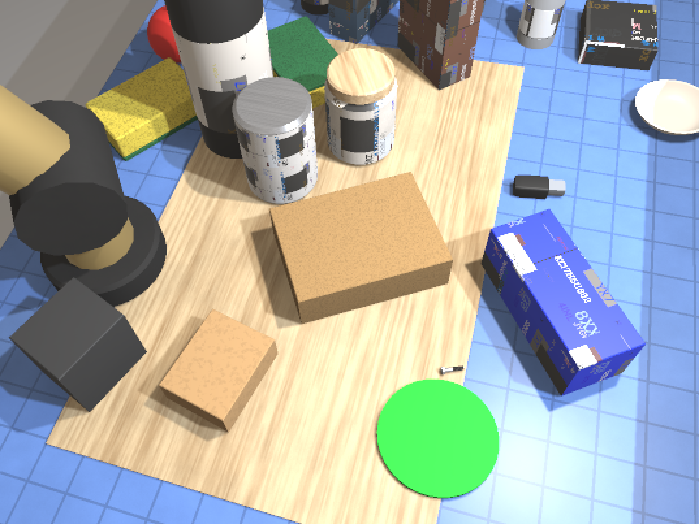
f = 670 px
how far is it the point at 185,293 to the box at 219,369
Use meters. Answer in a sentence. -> The vector from the point at 185,293 to the box at 219,369 has a length of 0.108 m.
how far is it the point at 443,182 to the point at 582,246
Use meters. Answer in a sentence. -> The vector from the point at 443,182 to the point at 582,246 has a length of 0.148 m.
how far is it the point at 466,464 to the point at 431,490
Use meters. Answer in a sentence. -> The vector from the point at 466,464 to the point at 431,490 has a length of 0.035 m.
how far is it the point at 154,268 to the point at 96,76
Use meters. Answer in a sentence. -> The vector from the point at 154,268 to the point at 96,76 has a length of 1.773 m.
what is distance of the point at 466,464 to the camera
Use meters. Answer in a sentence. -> Measured from the camera, the point at 466,464 is 0.544 m away.
